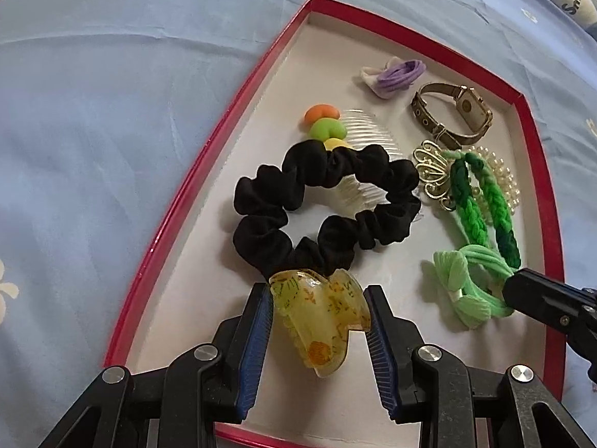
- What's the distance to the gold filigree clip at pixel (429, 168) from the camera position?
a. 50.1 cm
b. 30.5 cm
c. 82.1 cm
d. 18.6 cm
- d. 18.6 cm
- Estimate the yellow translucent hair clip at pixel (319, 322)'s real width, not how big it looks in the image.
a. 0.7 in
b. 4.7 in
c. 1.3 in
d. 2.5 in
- c. 1.3 in
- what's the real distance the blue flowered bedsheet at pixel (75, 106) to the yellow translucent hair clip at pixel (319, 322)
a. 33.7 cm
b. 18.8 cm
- b. 18.8 cm
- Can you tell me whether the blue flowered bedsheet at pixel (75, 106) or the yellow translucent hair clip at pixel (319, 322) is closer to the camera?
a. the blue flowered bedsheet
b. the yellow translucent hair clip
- b. the yellow translucent hair clip
